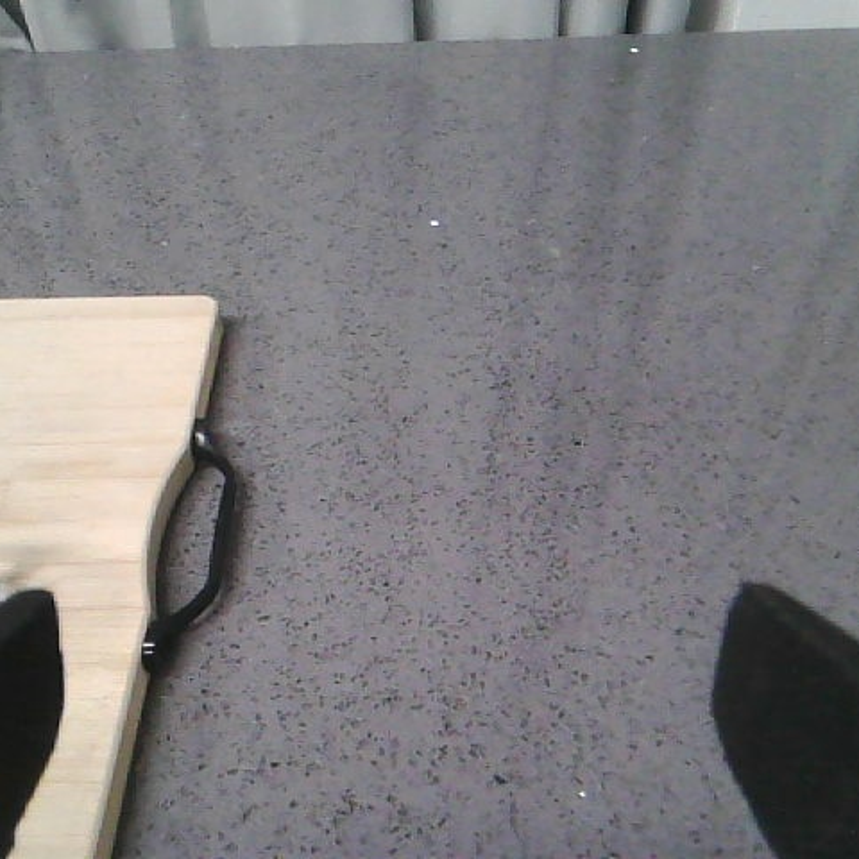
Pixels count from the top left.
my fingertips and the bamboo cutting board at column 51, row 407, less than 8.4 inches apart?
nope
How far does the hand need to go straight ahead to be even with the black handle? No need to be exact. Tell me briefly.
Estimated 6 inches.
How far left or right of the fingertips is the black handle? No need to be exact. Tell me briefly.
For the black handle: 3 inches to the left.
